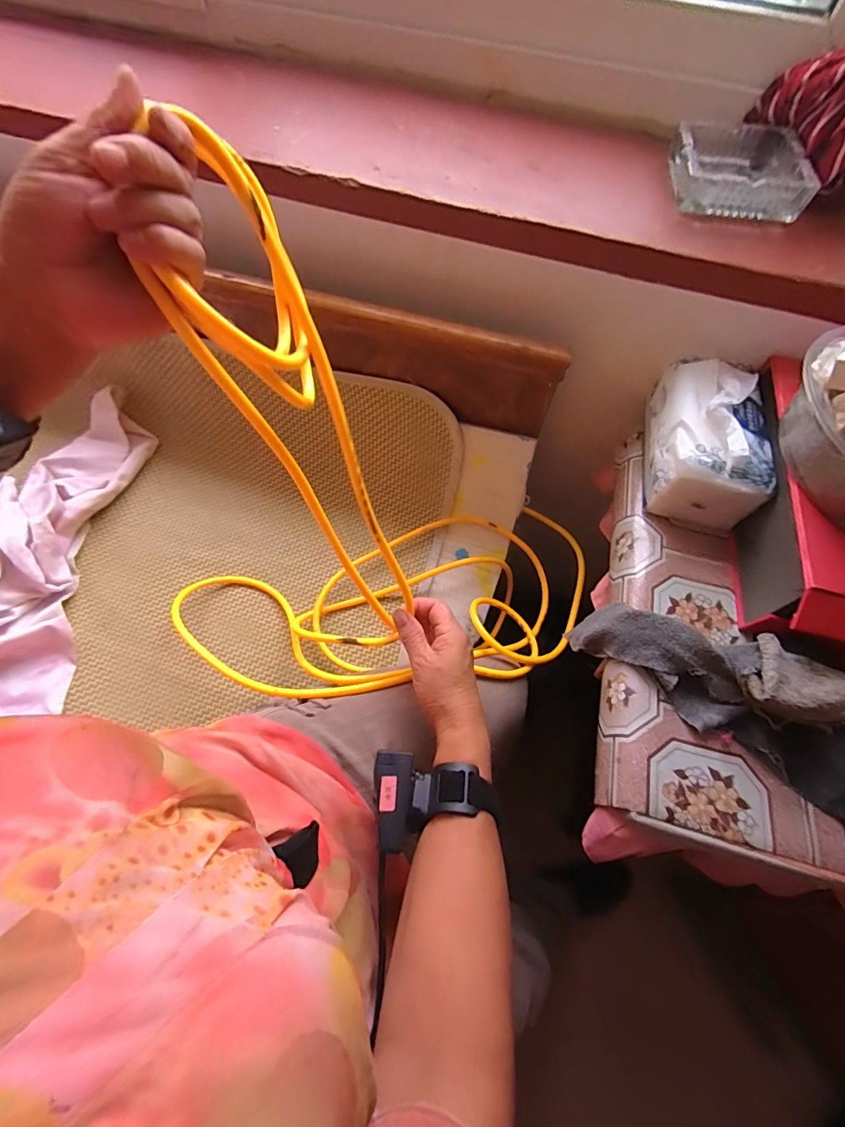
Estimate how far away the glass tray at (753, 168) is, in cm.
46.7
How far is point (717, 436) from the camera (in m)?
0.436
